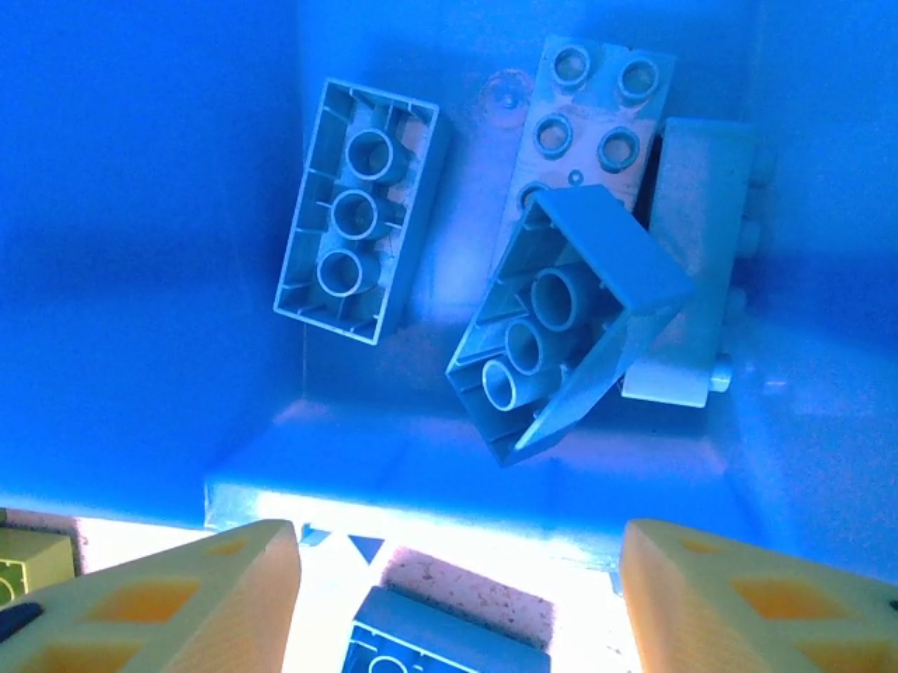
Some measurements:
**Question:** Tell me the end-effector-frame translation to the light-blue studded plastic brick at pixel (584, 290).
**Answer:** 1.0 in right; 1.3 in up; 1.3 in forward

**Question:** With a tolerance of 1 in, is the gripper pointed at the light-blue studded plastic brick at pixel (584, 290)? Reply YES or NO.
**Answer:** NO

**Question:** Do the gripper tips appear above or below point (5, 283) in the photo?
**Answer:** below

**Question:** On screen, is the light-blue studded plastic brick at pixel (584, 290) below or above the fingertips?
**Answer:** above

